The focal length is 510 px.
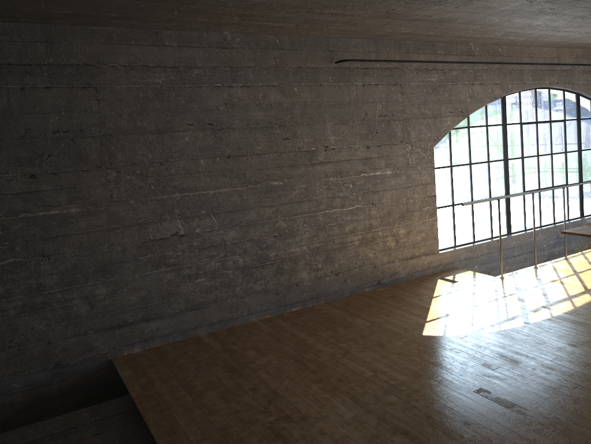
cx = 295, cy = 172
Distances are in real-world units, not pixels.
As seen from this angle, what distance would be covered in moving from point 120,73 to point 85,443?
2507 mm

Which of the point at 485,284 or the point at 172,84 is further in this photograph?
the point at 485,284

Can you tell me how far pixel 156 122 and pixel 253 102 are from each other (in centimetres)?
87

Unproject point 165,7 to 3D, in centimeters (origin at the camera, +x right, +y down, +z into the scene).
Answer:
(-88, -111, 344)

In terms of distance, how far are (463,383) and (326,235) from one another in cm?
201

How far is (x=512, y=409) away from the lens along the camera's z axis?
9.26 ft

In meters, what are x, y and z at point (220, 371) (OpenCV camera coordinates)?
(-0.52, 1.38, 3.55)

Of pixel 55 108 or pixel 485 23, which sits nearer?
pixel 55 108

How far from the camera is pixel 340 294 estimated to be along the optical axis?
4970 mm

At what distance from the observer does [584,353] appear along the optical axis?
11.3 feet

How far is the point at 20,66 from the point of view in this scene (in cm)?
356

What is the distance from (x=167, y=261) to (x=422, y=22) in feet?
9.80

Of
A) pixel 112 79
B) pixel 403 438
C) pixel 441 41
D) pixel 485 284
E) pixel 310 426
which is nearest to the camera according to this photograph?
pixel 403 438

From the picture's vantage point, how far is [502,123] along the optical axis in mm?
6187

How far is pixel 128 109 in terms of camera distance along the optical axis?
3.93m

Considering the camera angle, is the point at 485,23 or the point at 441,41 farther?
the point at 441,41

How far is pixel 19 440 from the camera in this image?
2999 millimetres

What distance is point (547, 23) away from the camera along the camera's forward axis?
16.2ft

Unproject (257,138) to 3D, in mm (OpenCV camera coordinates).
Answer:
(-338, -299, 4489)

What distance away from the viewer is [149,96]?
4011 millimetres

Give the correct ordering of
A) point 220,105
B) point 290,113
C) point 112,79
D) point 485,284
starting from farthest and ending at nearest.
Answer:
point 485,284, point 290,113, point 220,105, point 112,79

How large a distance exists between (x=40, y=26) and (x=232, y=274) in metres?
2.42

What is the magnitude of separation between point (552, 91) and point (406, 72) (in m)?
26.3
